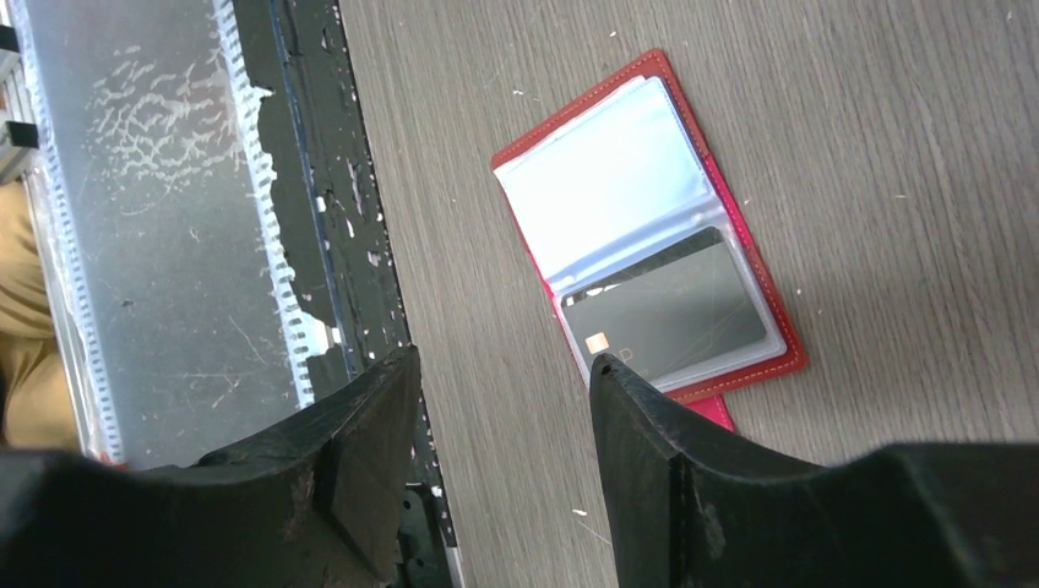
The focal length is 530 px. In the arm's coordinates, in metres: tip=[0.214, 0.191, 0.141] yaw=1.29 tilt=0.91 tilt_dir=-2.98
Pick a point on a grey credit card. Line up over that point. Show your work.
Grey credit card: pixel (669, 315)
Going straight down, the gripper lands at: (629, 319)
Error right in the picture: about 0.019 m
Error up in the picture: about 0.002 m
Picture right, in the arm's axes = (cos(yaw), sin(yaw)) = (cos(1.29), sin(1.29)) = (0.277, 0.961)
Picture up, in the arm's axes = (-sin(yaw), cos(yaw)) = (-0.961, 0.277)
Move = error right * picture right + error up * picture up = 0.019 * (0.277, 0.961) + 0.002 * (-0.961, 0.277) = (0.003, 0.019) m
Goal = tip + move = (0.214, 0.191) + (0.003, 0.019) = (0.217, 0.210) m
Length of the move = sqrt(0.003^2 + 0.019^2) = 0.019 m
Lined up before moving (within 0.02 m)? 0.019 < 0.02, so yes
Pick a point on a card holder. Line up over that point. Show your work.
Card holder: pixel (629, 219)
Going straight down, the gripper lands at: (629, 319)
Error right in the picture: about -0.001 m
Error up in the picture: about 0.047 m
Picture right, in the arm's axes = (cos(yaw), sin(yaw)) = (cos(1.29), sin(1.29)) = (0.277, 0.961)
Picture up, in the arm's axes = (-sin(yaw), cos(yaw)) = (-0.961, 0.277)
Move = error right * picture right + error up * picture up = -0.001 * (0.277, 0.961) + 0.047 * (-0.961, 0.277) = (-0.045, 0.012) m
Goal = tip + move = (0.214, 0.191) + (-0.045, 0.012) = (0.169, 0.203) m
Length of the move = sqrt((-0.045)^2 + 0.012^2) = 0.047 m
Lined up before moving (within 0.02 m)? 0.047 >= 0.02, so no
